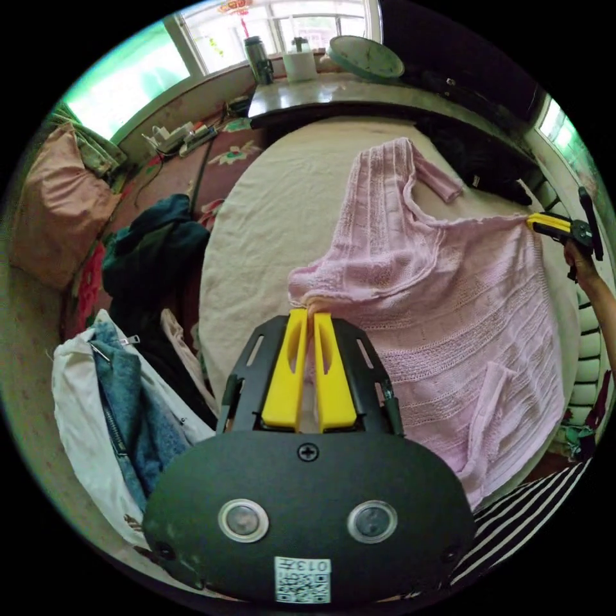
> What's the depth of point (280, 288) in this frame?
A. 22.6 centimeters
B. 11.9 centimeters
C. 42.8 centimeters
A. 22.6 centimeters
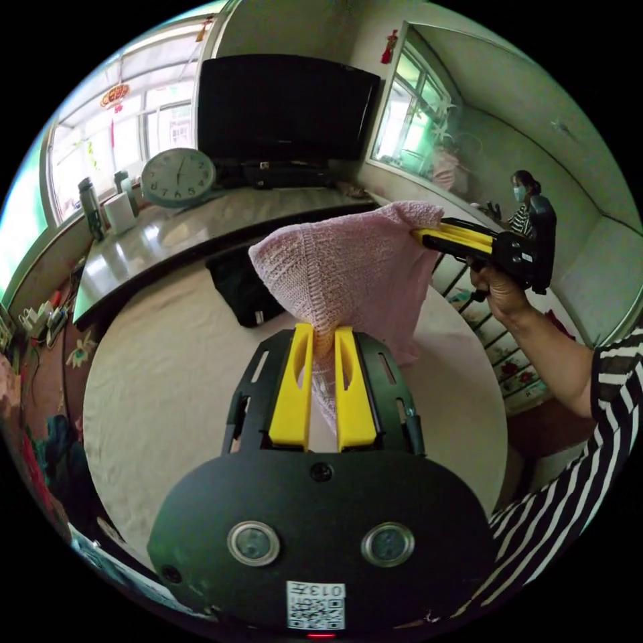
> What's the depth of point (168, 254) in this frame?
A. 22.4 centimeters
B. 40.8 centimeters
B. 40.8 centimeters
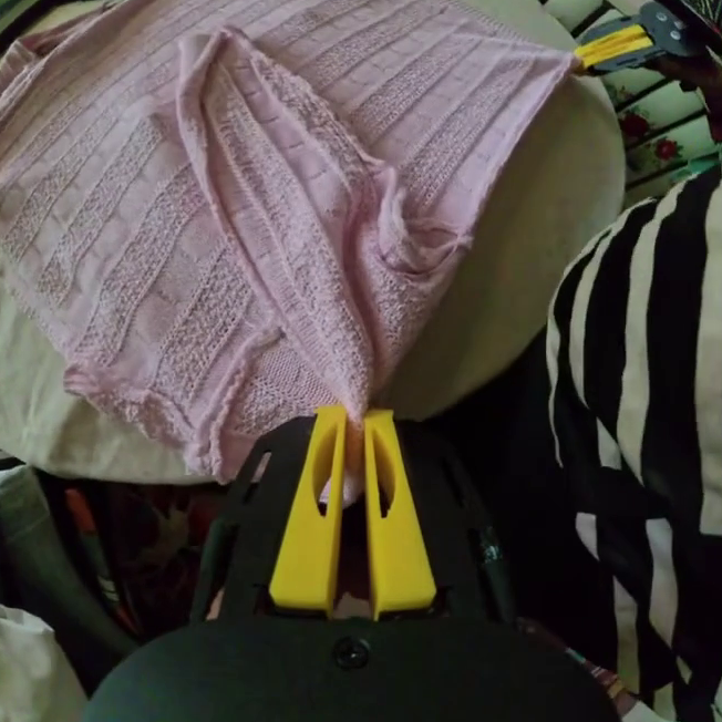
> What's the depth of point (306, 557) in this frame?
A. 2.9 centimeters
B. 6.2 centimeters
B. 6.2 centimeters
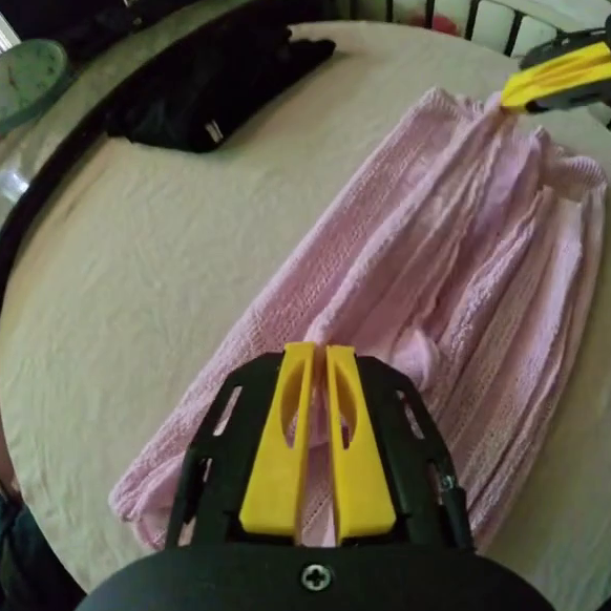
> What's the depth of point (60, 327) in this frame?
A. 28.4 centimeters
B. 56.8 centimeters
A. 28.4 centimeters
